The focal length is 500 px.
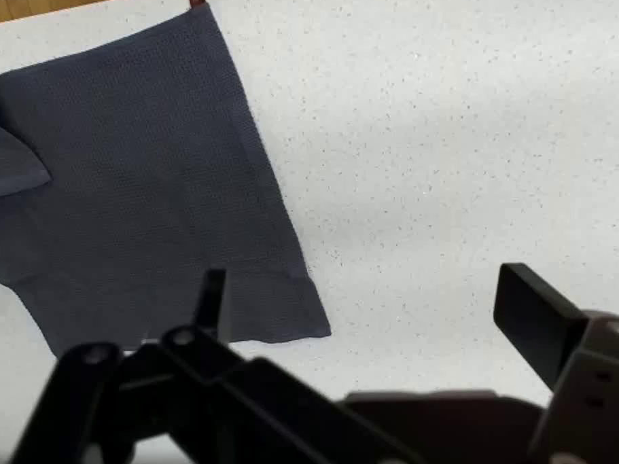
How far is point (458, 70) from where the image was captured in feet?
1.396

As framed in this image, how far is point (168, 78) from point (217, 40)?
58mm

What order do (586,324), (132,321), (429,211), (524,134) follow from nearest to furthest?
(586,324) < (524,134) < (429,211) < (132,321)

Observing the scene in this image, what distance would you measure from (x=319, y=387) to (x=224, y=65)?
0.372 metres

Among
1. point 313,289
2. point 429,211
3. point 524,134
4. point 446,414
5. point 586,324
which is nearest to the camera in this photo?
point 446,414

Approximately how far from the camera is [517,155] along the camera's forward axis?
452 millimetres

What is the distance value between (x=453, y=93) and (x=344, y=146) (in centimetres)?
10.2

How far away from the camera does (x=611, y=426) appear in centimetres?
8.0

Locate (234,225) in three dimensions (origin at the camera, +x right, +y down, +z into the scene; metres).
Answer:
(-0.077, -0.007, 0.499)

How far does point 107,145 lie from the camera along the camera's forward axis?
0.474 m

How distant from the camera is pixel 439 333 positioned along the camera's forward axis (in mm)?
538

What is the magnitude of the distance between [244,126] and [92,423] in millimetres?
394

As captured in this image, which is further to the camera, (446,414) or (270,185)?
(270,185)

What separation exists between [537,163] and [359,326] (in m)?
0.236

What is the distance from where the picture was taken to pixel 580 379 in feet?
0.305

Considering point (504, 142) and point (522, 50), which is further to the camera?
point (504, 142)

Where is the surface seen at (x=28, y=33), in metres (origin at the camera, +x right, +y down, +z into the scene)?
(-0.258, -0.183, 0.437)

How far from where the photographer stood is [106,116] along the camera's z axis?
46.1 centimetres

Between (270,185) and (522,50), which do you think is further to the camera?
(270,185)

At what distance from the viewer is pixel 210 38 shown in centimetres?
42.5

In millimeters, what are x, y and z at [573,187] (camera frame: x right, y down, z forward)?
(233, -40, 460)

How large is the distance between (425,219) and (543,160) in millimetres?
112

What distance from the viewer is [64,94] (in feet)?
1.496
